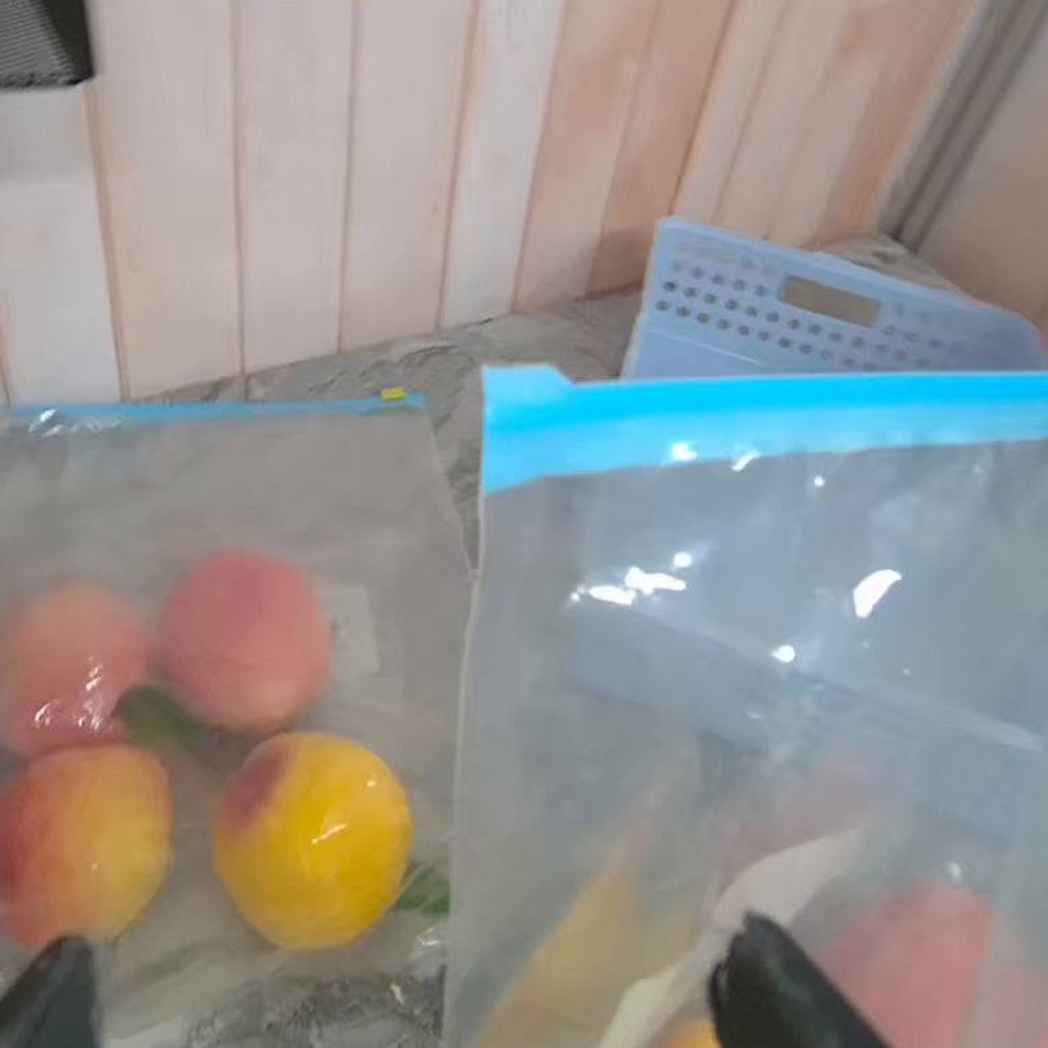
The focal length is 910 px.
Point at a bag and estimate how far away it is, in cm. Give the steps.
Pixel: (171, 510)
Opposite edges: (196, 1021), (214, 405)
Size in pixels = √((214 − 196)² + (1021 − 405)²) = 616 px
Physical size ≈ 30.8 cm
Depth = focal length × physical size / size in pixels = 910 × 30.8 / 616 = 45.5 cm
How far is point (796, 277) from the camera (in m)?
0.607
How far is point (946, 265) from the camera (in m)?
0.794
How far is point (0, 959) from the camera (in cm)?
33.7
